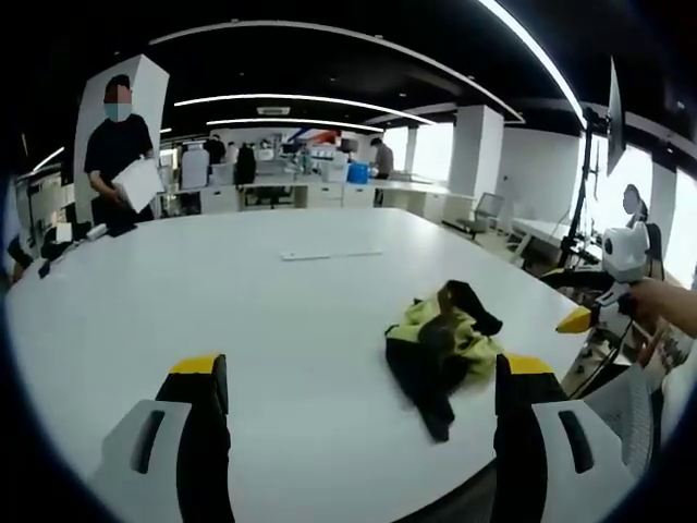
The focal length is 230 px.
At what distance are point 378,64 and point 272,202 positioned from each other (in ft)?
9.523

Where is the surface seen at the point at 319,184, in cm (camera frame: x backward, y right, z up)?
(-237.8, -41.9, 80.2)

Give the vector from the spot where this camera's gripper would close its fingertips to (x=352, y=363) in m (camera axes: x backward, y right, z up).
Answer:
(-0.171, -0.006, -0.093)

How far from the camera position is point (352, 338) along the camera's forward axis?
34.3 cm

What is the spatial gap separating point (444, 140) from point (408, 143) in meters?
1.269

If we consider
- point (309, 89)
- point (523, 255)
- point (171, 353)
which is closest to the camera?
point (171, 353)

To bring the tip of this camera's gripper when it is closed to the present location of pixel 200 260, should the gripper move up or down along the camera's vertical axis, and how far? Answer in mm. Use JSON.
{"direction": "up", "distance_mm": 46}

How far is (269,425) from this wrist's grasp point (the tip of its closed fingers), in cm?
17.3

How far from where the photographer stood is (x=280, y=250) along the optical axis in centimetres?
63.0

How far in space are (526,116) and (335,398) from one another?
559.0 centimetres

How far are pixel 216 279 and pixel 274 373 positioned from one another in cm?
29.6

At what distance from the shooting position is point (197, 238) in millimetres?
663

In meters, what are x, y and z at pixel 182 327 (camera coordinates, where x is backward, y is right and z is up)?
(-0.292, -0.296, -0.115)

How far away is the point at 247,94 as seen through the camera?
3562 millimetres

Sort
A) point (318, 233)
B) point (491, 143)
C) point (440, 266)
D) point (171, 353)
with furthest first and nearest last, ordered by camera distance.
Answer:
point (491, 143)
point (318, 233)
point (440, 266)
point (171, 353)

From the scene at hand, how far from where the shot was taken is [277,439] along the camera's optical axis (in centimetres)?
17.4

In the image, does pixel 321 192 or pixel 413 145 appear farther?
pixel 413 145

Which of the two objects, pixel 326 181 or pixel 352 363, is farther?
pixel 326 181

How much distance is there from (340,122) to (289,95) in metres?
2.168

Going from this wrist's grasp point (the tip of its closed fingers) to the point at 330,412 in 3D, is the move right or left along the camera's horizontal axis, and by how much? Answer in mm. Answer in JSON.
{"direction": "left", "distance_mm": 29}

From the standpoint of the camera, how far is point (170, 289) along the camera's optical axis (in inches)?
14.80

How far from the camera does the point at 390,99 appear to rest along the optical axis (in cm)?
448.4

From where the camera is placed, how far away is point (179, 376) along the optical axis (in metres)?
0.066

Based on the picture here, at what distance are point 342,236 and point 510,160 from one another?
504.9cm

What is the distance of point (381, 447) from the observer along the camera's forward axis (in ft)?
0.593

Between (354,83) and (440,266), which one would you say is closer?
(440,266)

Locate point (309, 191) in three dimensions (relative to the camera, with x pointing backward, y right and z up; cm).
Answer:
(-235.8, -52.0, 72.5)
